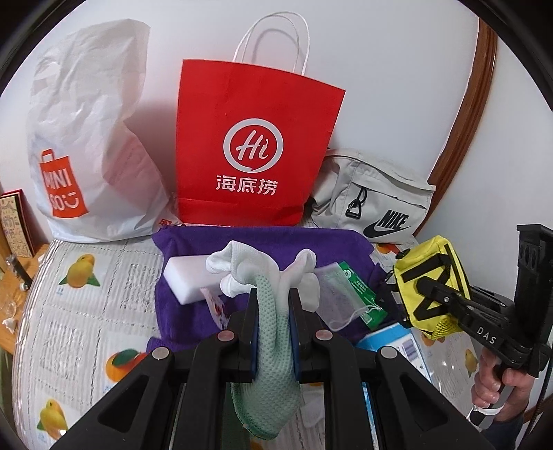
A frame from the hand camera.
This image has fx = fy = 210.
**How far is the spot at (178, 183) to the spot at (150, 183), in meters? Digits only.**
0.048

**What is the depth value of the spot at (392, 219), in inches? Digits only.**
15.9

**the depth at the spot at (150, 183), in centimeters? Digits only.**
27.3

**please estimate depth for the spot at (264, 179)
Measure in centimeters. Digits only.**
32.0

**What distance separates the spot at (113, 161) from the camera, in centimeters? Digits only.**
18.5

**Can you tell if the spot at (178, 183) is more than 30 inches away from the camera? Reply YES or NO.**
NO

